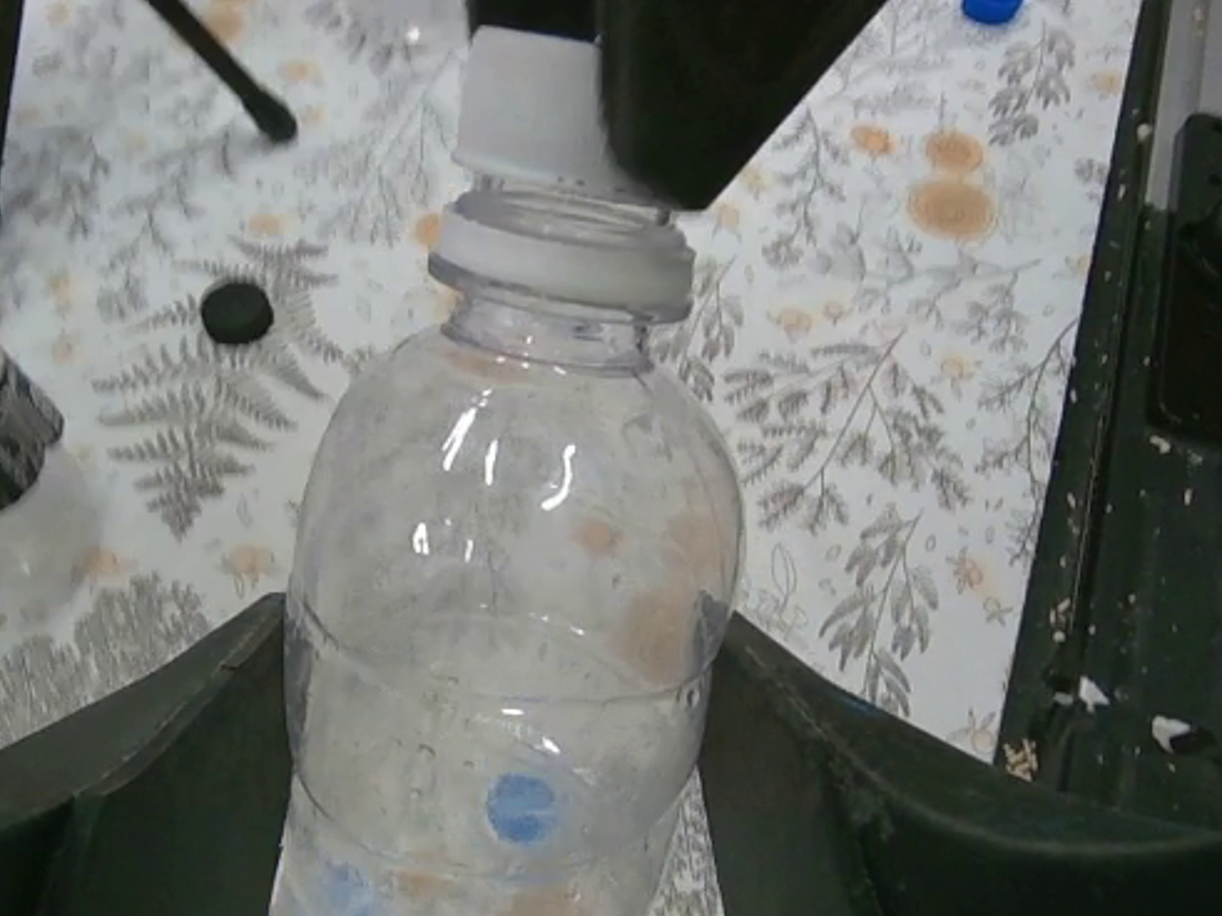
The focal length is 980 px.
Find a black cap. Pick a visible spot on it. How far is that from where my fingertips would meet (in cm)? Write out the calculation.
Where the fingertips would meet: at (499, 620), depth ≈ 14.9 cm
Black cap: at (237, 312), depth ≈ 41.7 cm
Ahead = object depth - fingertip depth = 41.7 - 14.9 = 26.8 cm
Right of the fingertips ≈ -11.4 cm
Down from the fingertips ≈ -9.9 cm
Straight-line distance = √(ahead² + right² + down²) = √(26.8² + (-11.4)² + (-9.9)²) = 30.8 cm
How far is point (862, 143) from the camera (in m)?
0.48
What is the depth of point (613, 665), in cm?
10.9
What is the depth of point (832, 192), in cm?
45.9
